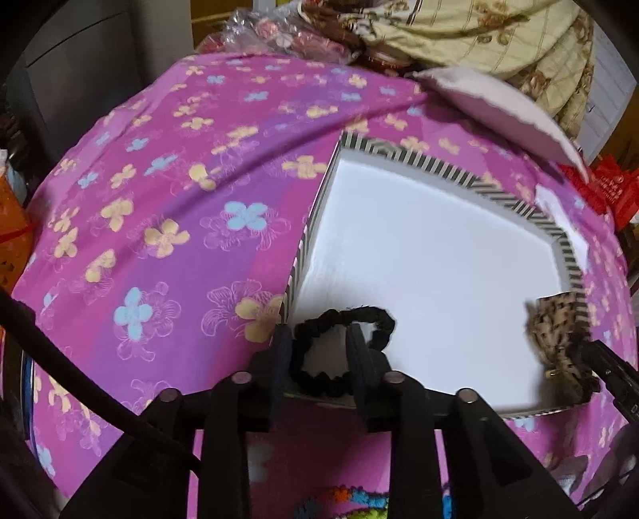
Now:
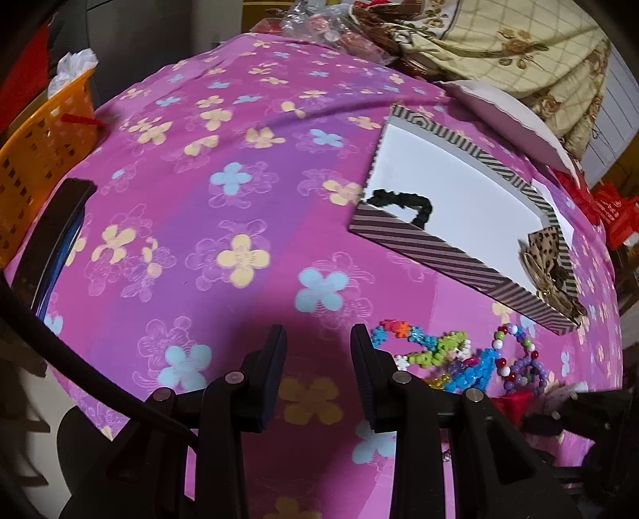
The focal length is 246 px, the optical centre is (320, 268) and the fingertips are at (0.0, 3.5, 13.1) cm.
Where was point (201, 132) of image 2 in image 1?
[105, 238]
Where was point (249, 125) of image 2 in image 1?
[146, 223]
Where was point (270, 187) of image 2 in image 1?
[172, 326]
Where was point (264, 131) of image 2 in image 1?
[167, 225]
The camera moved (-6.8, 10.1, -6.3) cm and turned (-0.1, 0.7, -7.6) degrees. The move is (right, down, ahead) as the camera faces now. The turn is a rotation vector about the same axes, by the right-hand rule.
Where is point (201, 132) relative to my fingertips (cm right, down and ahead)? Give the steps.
Match in image 1: (105, 238)
Lens distortion: too large to triangulate
Estimated depth ≈ 22.1 cm
Right of the camera ≈ -13.3 cm
Down from the camera ≈ -15.1 cm
From the fingertips = (right, down, depth) − fingertips = (-13.3, -15.1, 22.1) − (0.0, 3.5, 13.1) = (-13.3, -18.6, 9.0) cm
Between the fingers? no
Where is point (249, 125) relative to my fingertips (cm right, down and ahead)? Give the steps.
Match in image 1: (146, 223)
Lens distortion: too large to triangulate
Estimated depth ≈ 23.8 cm
Right of the camera ≈ -8.0 cm
Down from the camera ≈ -16.2 cm
From the fingertips = (right, down, depth) − fingertips = (-8.0, -16.2, 23.8) − (0.0, 3.5, 13.1) = (-8.0, -19.7, 10.7) cm
Between the fingers? no
